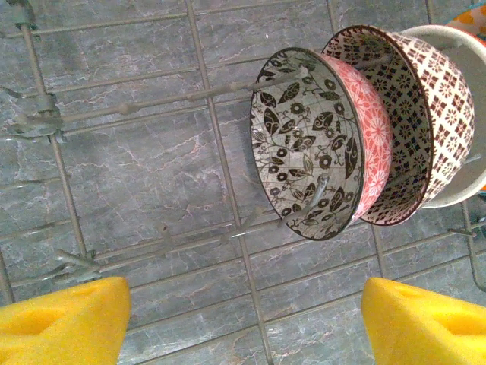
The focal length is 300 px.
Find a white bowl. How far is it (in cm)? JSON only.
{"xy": [468, 56], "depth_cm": 15.9}
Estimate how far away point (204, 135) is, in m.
0.249
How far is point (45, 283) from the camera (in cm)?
22.7
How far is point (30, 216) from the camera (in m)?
0.225
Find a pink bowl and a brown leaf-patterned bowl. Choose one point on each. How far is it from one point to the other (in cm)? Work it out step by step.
Pink bowl: pixel (375, 125), depth ≈ 14.0 cm
Brown leaf-patterned bowl: pixel (424, 91), depth ≈ 12.5 cm
Gap across the image ≈ 1.8 cm
Depth gap = 14.0 − 12.5 = 1.5 cm
Total distance = √(gap across the image² + depth gap²) = √(1.8² + 1.5²) = 2.3 cm
